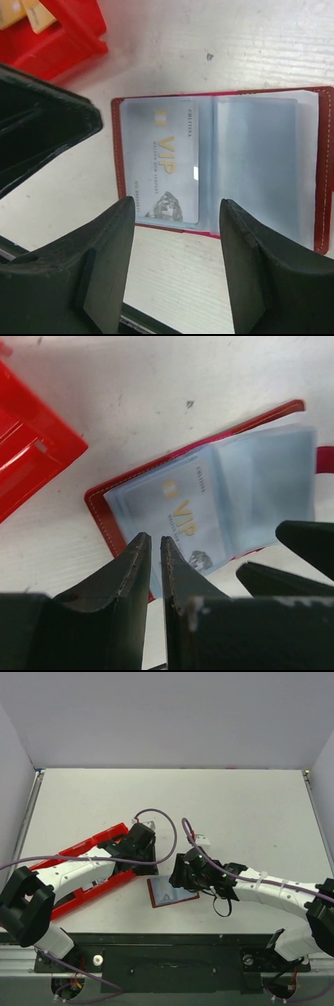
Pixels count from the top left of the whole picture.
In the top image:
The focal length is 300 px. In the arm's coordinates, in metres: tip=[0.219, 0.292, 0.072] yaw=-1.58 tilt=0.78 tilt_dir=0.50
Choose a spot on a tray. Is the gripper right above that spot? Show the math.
Tray: at (56, 36)
Spot straight below the gripper: (222, 172)
Offset right in the image ≈ -0.103 m
Offset up in the image ≈ 0.091 m
Image right, in the arm's axes = (cos(yaw), sin(yaw)) = (cos(-1.58), sin(-1.58)) = (-0.009, -1.000)
Image up, in the arm's axes = (-sin(yaw), cos(yaw)) = (1.000, -0.009)
Move = offset right * image right + offset up * image up = -0.103 * (-0.009, -1.000) + 0.091 * (1.000, -0.009) = (0.092, 0.102) m
New position = tip + move = (0.219, 0.292) + (0.092, 0.102) = (0.311, 0.394) m
Distance to move = sqrt(0.092^2 + 0.102^2) = 0.137 m
Lined up (within 0.02 m)? 0.137 >= 0.02, so no
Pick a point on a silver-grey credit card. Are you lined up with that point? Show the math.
Silver-grey credit card: at (164, 163)
Spot straight below the gripper: (222, 172)
Offset right in the image ≈ -0.043 m
Offset up in the image ≈ 0.003 m
Image right, in the arm's axes = (cos(yaw), sin(yaw)) = (cos(-1.58), sin(-1.58)) = (-0.009, -1.000)
Image up, in the arm's axes = (-sin(yaw), cos(yaw)) = (1.000, -0.009)
Move = offset right * image right + offset up * image up = -0.043 * (-0.009, -1.000) + 0.003 * (1.000, -0.009) = (0.003, 0.043) m
New position = tip + move = (0.219, 0.292) + (0.003, 0.043) = (0.222, 0.335) m
Distance to move = sqrt(0.003^2 + 0.043^2) = 0.043 m
Lined up (within 0.02 m)? 0.043 >= 0.02, so no
